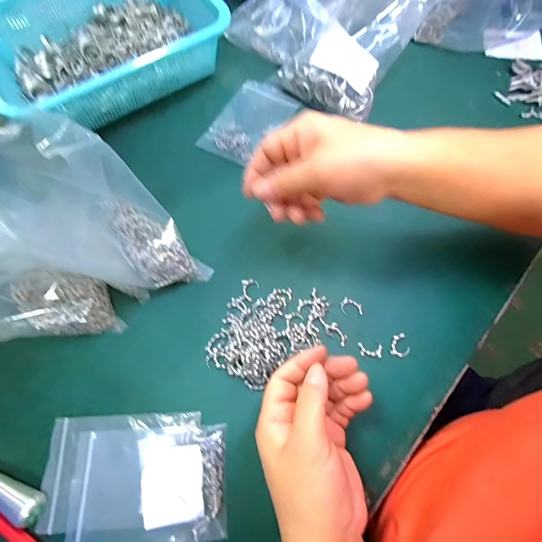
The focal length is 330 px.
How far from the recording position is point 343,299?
31.9cm

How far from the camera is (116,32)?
39.9cm

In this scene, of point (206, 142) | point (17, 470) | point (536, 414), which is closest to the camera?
point (536, 414)

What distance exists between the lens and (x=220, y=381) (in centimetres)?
29.2

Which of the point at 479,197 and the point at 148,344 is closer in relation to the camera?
the point at 479,197

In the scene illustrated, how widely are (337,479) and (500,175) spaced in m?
0.23

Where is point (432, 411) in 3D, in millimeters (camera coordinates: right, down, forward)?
(140, 122, 284)

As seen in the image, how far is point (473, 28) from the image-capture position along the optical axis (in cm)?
44.4

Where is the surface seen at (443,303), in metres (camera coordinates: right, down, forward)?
(0.169, 0.032, 0.321)

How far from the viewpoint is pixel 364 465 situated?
0.27 m

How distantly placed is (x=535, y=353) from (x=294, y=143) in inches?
44.79

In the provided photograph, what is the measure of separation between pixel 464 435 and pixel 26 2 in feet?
2.17

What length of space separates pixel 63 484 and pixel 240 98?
43.8 centimetres

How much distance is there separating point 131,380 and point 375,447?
8.60 inches

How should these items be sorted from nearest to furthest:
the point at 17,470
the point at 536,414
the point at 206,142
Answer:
the point at 536,414
the point at 17,470
the point at 206,142

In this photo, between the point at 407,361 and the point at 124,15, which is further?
the point at 124,15

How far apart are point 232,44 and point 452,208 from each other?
1.225 feet

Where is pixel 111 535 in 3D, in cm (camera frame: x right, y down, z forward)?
(-12.1, 20.0, 24.7)

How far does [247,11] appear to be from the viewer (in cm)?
43.7

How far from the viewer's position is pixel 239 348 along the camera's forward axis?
288 millimetres

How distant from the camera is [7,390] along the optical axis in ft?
0.96

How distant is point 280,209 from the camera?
265 mm

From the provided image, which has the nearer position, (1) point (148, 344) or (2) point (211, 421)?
(2) point (211, 421)
